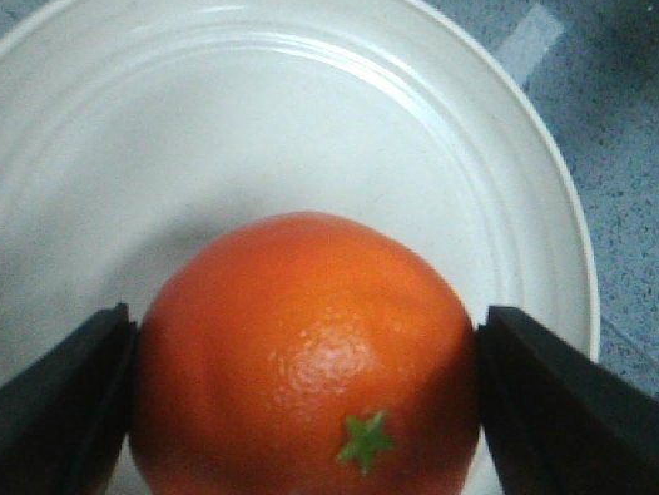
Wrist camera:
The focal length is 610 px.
camera range to the point at (658, 239) (centimetres): 25.0
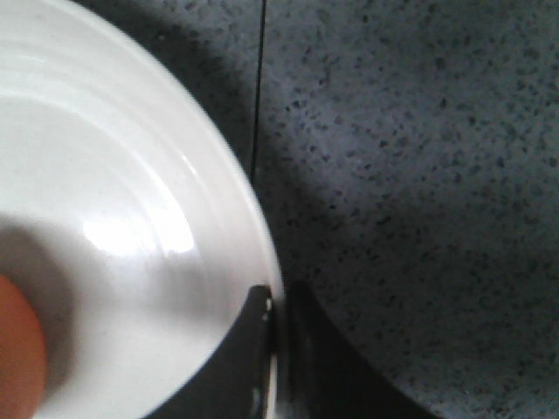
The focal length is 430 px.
camera range to the point at (532, 319) (centimetres): 13.4
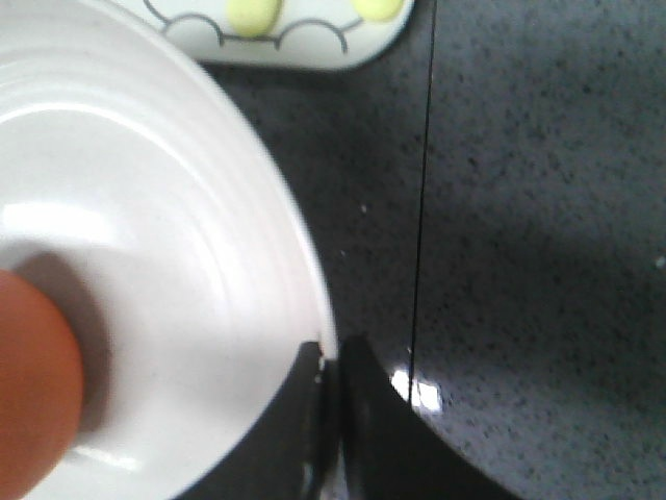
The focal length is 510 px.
camera range to the point at (117, 245) (centimetres): 14.4
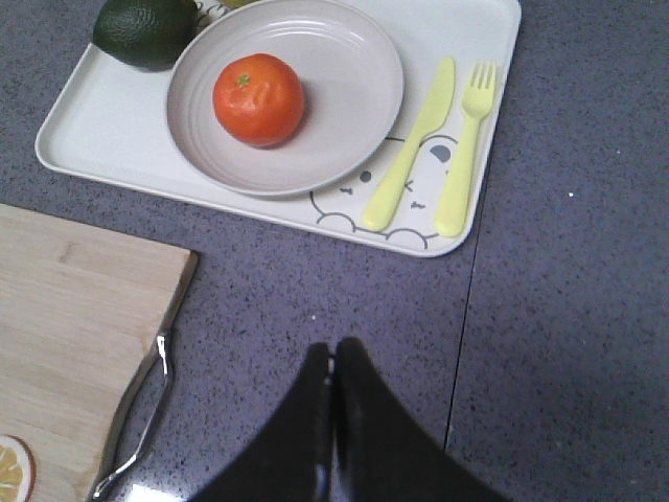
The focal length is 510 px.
camera range to the point at (538, 106) (centimetres): 41.9
